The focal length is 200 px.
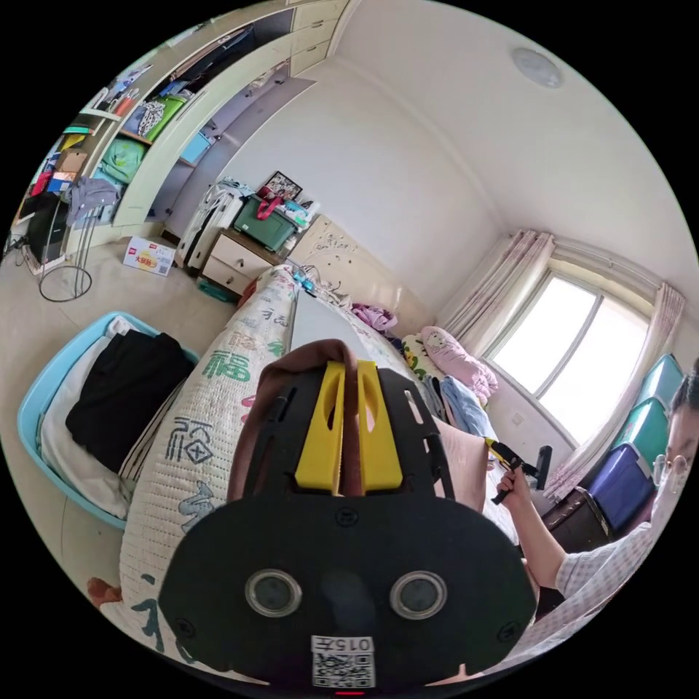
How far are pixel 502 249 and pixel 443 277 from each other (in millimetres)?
1052

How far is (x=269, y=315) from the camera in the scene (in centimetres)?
76.1

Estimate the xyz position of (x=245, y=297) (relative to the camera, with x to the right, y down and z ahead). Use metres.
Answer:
(-0.808, -0.445, 1.400)

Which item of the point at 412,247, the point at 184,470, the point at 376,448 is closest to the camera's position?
the point at 376,448

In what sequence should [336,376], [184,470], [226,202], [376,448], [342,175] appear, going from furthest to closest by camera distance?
[342,175] → [226,202] → [184,470] → [336,376] → [376,448]

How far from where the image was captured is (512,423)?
1.538 m

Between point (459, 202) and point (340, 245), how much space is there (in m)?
1.734

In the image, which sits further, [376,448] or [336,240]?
[336,240]

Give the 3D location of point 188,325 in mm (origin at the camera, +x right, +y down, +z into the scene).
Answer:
(-1085, -200, 1099)

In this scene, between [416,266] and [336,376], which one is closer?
[336,376]

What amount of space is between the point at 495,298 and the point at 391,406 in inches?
106.35

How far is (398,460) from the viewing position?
0.218 ft

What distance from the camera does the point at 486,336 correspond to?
6.664ft

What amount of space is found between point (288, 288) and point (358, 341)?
1.856 feet

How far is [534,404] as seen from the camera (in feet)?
4.771

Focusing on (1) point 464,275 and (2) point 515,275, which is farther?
(1) point 464,275

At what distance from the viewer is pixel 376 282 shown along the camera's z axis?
2347 millimetres

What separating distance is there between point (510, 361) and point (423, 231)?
6.210 feet

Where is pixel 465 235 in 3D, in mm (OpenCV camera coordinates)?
(1559, -1650, 2269)

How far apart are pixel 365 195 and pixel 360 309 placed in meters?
1.306

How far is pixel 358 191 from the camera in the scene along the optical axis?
1803mm

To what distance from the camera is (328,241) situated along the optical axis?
1968 millimetres

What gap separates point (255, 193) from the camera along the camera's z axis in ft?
4.550
